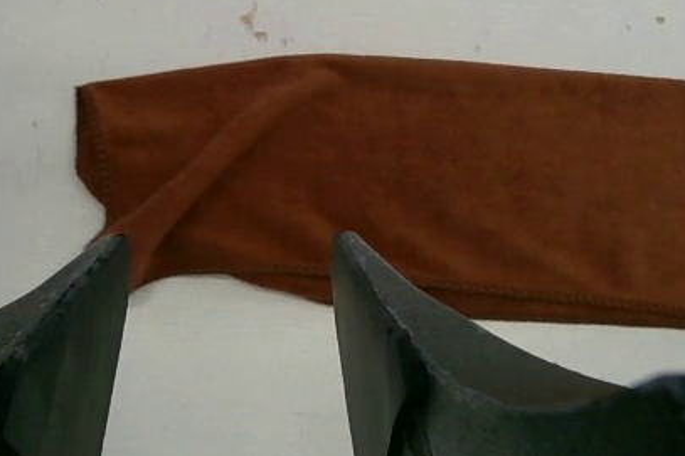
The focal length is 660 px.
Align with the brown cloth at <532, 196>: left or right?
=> right
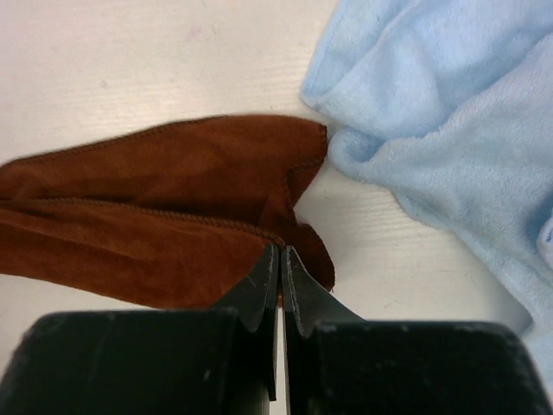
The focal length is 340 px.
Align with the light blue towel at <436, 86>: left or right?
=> right
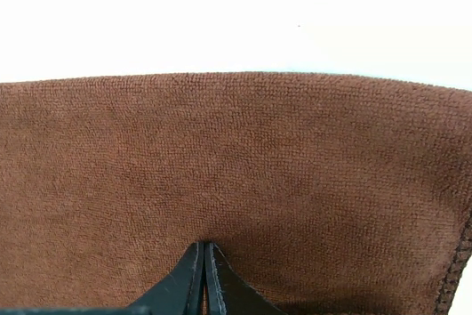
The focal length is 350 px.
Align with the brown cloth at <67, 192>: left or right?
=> left
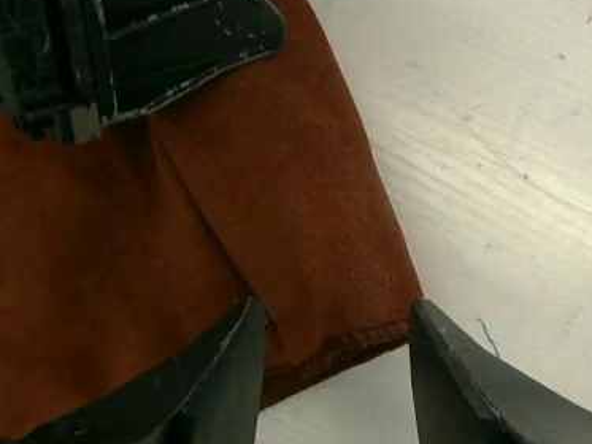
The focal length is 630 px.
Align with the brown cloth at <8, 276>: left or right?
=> left
